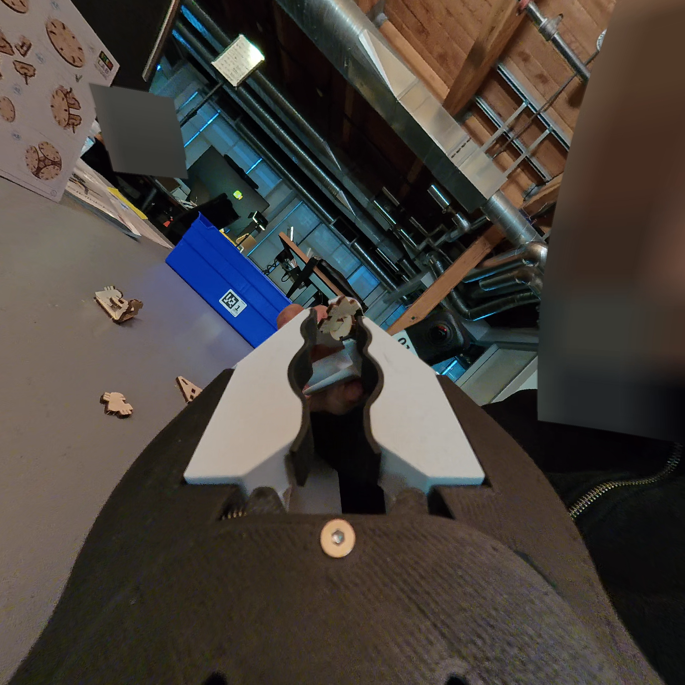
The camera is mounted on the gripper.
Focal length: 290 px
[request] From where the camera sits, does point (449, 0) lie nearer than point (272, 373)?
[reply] No
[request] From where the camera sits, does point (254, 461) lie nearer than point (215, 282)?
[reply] Yes
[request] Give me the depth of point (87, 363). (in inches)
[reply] 6.5 inches
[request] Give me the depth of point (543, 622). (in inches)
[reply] 1.6 inches
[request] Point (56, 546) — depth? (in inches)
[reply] 3.7 inches
